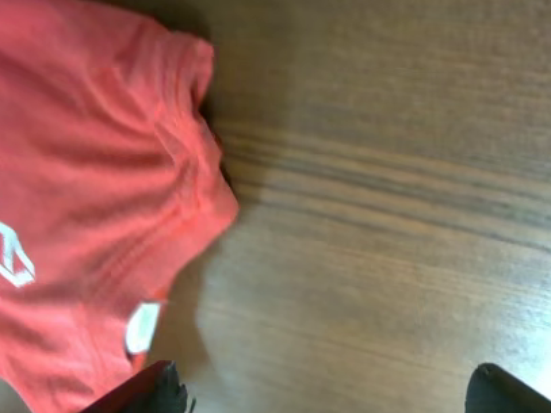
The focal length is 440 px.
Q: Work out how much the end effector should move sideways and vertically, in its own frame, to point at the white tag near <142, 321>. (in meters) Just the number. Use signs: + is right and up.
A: [-0.094, -0.069]
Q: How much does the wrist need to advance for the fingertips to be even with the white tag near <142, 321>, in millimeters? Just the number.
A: 112
